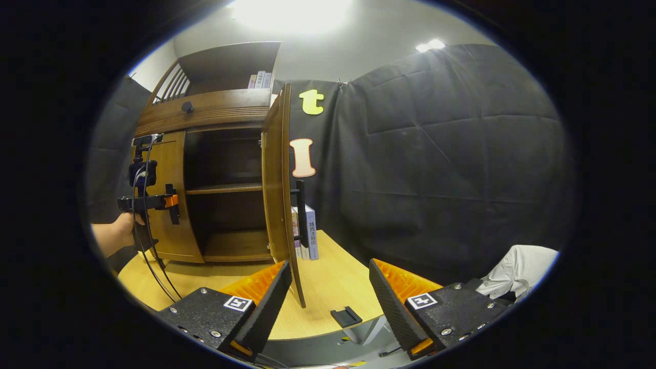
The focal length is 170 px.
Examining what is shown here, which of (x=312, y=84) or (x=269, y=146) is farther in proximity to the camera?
(x=312, y=84)

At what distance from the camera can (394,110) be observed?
769 mm

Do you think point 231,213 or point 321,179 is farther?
point 321,179

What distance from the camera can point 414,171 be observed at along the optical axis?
689mm

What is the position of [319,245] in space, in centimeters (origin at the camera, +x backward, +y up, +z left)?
(-85.8, -35.6, 5.4)

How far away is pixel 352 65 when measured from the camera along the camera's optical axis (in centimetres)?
125.2

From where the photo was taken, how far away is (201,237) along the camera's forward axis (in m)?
0.632

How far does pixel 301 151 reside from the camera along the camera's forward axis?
1239mm

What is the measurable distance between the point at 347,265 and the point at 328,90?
155.4cm

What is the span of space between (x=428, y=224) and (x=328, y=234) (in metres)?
0.805

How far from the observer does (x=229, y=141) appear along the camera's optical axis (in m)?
0.664

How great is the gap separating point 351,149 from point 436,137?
59.7 cm

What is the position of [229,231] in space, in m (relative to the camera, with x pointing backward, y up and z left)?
(-0.753, -0.266, 0.542)

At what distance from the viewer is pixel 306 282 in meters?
0.534

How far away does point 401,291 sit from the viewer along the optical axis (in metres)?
0.083

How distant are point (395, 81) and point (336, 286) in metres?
1.213

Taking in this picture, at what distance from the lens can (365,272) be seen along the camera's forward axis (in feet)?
1.886

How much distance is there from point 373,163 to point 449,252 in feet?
2.189

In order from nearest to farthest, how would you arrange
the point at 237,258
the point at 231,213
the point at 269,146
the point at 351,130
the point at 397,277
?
the point at 397,277 → the point at 269,146 → the point at 237,258 → the point at 231,213 → the point at 351,130

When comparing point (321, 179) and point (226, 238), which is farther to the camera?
point (321, 179)

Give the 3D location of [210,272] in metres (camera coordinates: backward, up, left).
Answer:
(-0.481, -0.414, 0.514)

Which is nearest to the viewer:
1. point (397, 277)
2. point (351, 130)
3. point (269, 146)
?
point (397, 277)

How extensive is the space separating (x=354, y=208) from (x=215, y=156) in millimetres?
872
